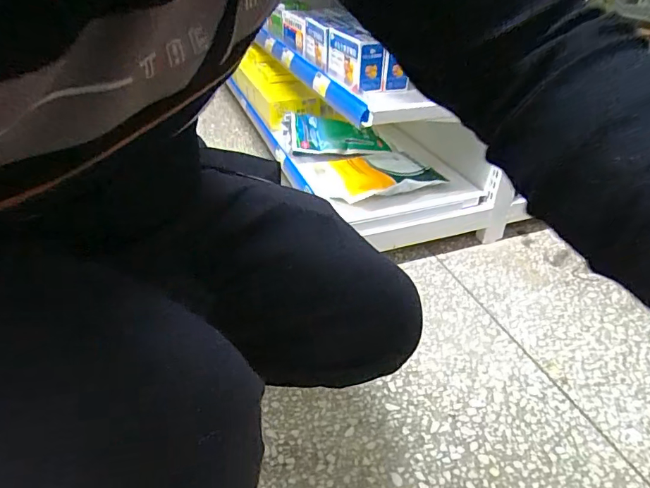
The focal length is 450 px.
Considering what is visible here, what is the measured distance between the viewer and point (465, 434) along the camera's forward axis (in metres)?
0.615

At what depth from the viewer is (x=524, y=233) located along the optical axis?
3.265ft

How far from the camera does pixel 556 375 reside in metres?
0.694

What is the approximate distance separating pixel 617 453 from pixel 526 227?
52.2 cm

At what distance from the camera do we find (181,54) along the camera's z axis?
0.224 m

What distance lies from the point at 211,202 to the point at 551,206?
0.965ft

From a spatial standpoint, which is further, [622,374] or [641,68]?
[622,374]

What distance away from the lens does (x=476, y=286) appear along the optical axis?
861 millimetres

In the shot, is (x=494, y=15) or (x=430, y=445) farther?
(x=430, y=445)

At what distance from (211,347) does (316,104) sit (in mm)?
1039

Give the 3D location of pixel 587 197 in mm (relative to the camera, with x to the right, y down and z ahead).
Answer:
(128, -23, 220)

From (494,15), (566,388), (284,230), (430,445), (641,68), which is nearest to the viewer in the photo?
(641,68)

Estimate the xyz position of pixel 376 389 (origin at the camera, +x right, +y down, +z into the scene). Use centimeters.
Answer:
(7.6, 21.7, 67.0)

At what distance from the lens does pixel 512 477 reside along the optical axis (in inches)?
22.35

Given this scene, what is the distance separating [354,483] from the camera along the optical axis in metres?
0.563

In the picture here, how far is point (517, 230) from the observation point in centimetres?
100.4

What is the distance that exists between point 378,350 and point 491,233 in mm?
603

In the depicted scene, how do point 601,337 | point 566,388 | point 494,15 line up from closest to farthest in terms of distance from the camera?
point 494,15 → point 566,388 → point 601,337

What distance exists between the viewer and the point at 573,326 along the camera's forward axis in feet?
2.551

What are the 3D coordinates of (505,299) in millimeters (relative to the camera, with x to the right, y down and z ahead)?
(333, 102, 831)

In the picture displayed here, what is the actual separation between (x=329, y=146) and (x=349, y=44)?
28.3 centimetres

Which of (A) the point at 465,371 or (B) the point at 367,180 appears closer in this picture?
(A) the point at 465,371

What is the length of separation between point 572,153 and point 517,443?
1.660 ft
